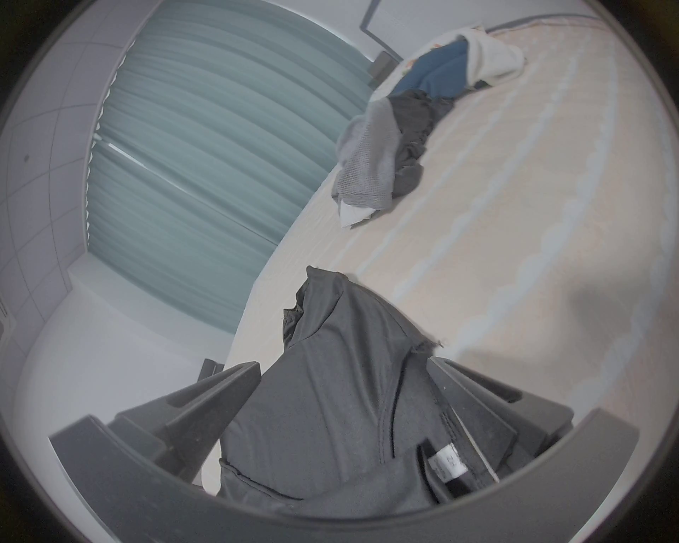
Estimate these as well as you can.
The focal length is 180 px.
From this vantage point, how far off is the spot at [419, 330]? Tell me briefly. Roughly 0.139 m.
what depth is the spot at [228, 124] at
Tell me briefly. It's roughly 1.028 m from the lens.
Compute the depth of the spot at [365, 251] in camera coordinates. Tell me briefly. Depth: 0.265 m.
